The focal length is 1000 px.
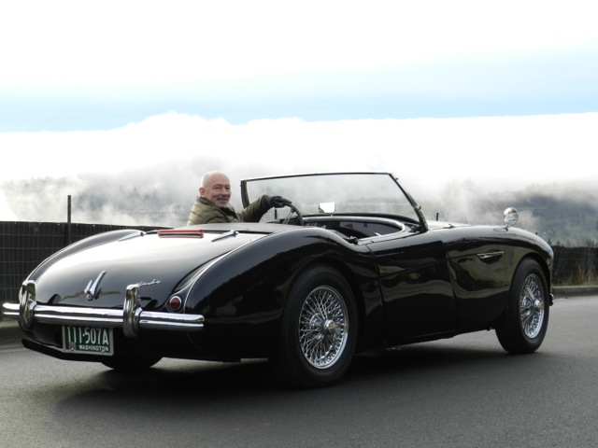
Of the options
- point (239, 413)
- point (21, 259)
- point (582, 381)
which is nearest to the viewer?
point (239, 413)

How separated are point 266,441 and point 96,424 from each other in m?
0.97

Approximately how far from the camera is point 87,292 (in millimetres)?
5797

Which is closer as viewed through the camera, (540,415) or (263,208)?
(540,415)

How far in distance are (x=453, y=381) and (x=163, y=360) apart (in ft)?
7.55

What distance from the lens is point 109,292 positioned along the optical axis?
5.70 metres

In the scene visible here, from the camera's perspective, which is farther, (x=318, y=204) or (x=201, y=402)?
(x=318, y=204)

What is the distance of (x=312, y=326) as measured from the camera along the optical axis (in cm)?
596

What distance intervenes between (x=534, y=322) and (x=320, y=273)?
9.50 ft

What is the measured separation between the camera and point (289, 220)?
24.0 ft

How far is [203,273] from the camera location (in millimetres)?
5559

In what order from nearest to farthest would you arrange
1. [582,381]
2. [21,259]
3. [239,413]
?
[239,413] → [582,381] → [21,259]

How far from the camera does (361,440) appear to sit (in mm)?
4727

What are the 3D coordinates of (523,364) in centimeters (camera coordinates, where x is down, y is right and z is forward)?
(105, 167, 748)

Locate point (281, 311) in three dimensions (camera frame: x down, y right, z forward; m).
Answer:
(0.50, -0.10, 5.75)

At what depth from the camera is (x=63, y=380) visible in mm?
6703

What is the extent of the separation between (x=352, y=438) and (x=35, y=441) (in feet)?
4.90

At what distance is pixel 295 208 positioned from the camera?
23.7ft

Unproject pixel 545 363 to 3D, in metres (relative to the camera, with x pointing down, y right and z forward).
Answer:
(1.05, 1.85, 7.55)

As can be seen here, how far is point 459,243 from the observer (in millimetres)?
7359

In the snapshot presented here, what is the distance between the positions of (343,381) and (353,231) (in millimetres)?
1316

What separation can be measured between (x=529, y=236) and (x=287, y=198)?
2.18 metres

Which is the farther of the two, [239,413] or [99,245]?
[99,245]
